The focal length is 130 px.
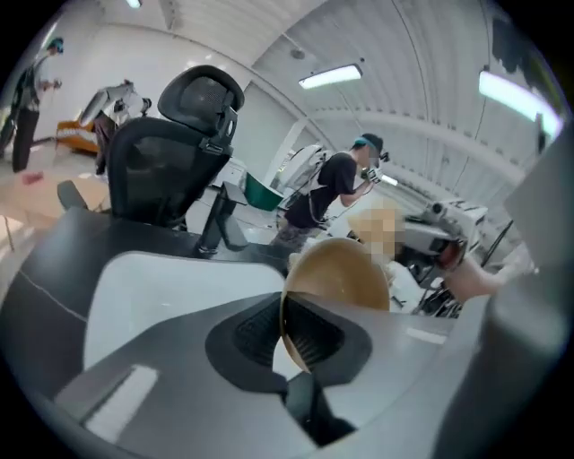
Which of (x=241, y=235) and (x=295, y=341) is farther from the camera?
(x=241, y=235)

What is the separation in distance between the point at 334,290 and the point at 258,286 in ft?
0.828

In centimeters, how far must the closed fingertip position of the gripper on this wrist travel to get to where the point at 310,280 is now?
3.0

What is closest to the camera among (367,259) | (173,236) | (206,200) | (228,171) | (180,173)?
(367,259)

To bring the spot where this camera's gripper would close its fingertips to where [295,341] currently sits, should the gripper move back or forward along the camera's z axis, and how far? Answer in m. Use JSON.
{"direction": "back", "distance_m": 0.020}

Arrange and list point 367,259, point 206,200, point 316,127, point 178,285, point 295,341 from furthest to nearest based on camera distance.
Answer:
point 316,127 → point 206,200 → point 178,285 → point 367,259 → point 295,341

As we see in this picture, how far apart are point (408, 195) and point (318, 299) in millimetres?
4535

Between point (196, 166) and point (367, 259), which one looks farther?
point (196, 166)

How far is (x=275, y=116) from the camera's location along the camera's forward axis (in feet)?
9.328

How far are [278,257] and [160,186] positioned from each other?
1.534 ft

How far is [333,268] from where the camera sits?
0.136 meters

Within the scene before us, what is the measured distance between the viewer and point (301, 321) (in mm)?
82

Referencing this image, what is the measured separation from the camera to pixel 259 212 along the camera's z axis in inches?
123.14

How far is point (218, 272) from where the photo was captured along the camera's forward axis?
0.988 feet

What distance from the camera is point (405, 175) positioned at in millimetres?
2714

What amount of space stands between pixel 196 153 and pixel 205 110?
132 millimetres

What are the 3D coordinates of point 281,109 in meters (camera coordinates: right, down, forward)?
(-0.054, -2.925, 2.786)

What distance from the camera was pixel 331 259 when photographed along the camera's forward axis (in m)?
0.134

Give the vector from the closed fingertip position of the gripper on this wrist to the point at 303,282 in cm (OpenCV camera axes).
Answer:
(1.2, 0.4, 1.8)

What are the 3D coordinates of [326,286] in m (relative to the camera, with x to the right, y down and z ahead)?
(0.046, 0.066, 0.136)

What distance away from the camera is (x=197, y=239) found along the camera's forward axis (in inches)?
13.12

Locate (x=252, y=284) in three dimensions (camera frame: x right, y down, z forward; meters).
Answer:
(-0.081, 0.154, 0.334)

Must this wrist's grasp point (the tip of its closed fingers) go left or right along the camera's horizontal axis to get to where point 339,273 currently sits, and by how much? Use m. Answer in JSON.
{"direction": "right", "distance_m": 0.054}

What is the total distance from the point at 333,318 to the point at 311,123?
4.358 m

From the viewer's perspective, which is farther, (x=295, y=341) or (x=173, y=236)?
(x=173, y=236)

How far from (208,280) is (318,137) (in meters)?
4.464

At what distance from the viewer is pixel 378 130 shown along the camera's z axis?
2050mm
